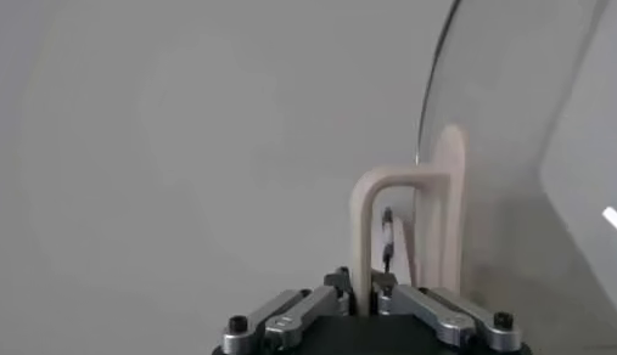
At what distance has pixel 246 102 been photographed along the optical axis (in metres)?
0.558

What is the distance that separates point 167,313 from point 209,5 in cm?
60.0

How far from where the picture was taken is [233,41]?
50.9 centimetres

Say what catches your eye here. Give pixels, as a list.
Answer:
- glass lid (528,102)
- handle (364,224)

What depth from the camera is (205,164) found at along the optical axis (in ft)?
2.039

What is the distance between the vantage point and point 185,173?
0.632m

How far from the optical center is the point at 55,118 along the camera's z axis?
589 mm

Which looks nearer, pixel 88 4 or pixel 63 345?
pixel 88 4

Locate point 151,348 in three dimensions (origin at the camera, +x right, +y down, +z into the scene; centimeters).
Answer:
(-32.9, 35.9, 85.4)

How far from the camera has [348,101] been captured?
54.7cm

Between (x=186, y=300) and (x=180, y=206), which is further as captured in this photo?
(x=186, y=300)

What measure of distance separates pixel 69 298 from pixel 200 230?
333mm

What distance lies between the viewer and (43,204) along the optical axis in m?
0.684

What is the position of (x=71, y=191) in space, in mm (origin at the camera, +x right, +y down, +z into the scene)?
(-380, 23, 666)

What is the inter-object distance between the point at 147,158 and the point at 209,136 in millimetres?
107

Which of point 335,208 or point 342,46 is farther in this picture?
point 335,208

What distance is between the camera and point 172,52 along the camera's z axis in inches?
20.58

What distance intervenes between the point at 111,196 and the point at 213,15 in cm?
35.1
